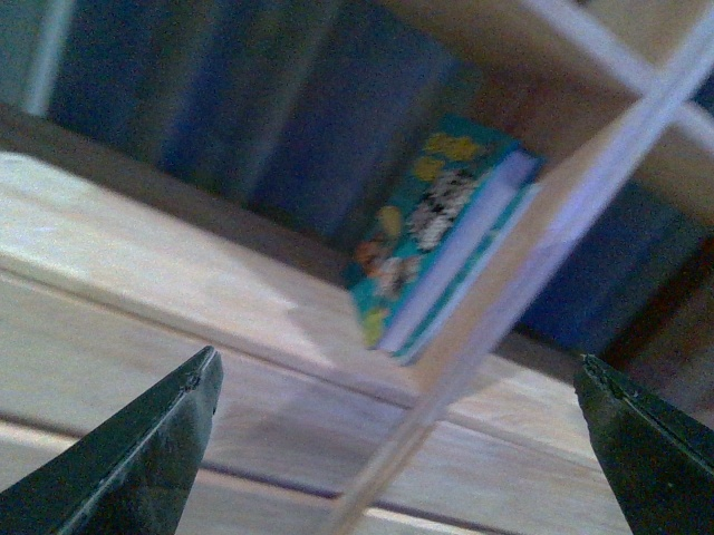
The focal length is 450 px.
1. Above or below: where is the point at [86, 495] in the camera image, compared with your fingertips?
Below.
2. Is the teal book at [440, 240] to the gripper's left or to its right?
right
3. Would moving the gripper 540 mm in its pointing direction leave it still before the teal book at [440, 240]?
No.
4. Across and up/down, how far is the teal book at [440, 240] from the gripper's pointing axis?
72 mm to the right, then 116 mm down.
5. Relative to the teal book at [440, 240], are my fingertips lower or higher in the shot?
Lower.
